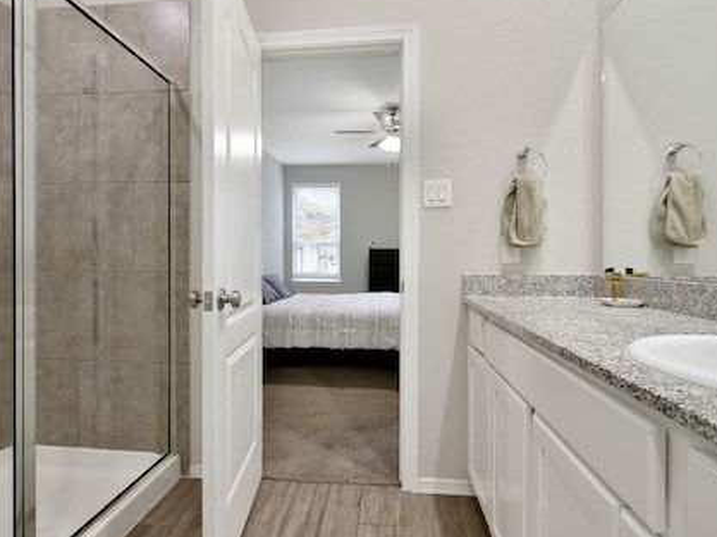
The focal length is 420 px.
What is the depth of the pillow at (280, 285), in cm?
472.7
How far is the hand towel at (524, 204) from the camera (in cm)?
175.5
